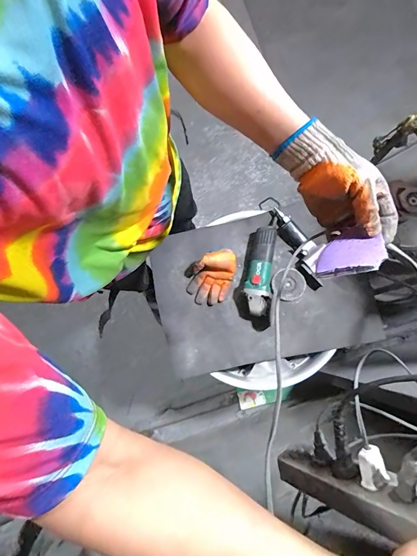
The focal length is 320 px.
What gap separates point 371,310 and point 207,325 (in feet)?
1.45

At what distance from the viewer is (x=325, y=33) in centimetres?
175.2

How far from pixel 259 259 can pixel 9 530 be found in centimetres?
82.3

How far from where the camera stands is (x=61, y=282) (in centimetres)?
38.9

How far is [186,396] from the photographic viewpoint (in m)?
1.21

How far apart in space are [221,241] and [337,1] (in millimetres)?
1670

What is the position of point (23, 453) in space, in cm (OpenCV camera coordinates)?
(-11.2, 10.6, 19.4)

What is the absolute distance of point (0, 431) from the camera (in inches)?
7.40

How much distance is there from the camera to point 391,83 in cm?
166.3

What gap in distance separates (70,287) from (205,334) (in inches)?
20.03

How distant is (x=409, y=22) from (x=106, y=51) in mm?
1988

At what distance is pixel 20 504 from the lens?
0.653 ft

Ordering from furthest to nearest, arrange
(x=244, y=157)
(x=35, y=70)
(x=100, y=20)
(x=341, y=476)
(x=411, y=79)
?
(x=411, y=79), (x=244, y=157), (x=341, y=476), (x=100, y=20), (x=35, y=70)

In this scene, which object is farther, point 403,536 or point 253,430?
point 253,430

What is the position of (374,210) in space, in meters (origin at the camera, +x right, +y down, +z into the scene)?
(0.193, -0.079, 0.374)

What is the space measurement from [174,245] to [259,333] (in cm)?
34.2

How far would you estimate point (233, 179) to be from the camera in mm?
1373

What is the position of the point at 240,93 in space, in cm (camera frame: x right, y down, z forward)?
(3.8, -22.2, 38.5)

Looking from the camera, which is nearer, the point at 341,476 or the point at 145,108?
the point at 145,108

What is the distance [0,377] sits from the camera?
0.20 m

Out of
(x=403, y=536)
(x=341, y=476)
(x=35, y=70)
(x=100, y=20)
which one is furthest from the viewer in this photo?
(x=341, y=476)

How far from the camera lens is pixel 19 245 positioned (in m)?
0.31

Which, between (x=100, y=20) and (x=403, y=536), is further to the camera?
(x=403, y=536)
